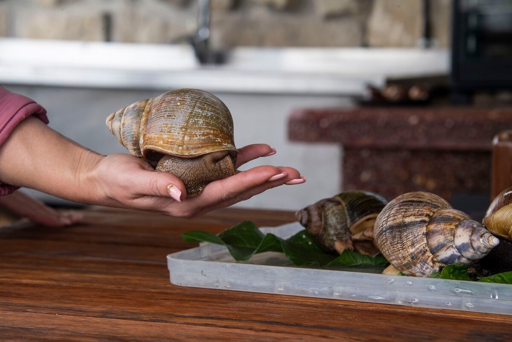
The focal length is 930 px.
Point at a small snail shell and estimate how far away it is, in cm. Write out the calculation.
Location: (180, 136)
Edge pixels: (112, 113), (235, 154)
Size in the image = sqrt((235 - 112)^2 + (154 - 113)^2) = 130 px
Real size: about 10.5 cm
Distance = focal length * real size / size in the image = 930 * 10.5 / 130 = 75.1 cm
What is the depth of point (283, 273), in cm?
70.8
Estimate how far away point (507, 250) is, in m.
0.698
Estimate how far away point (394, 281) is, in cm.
68.7
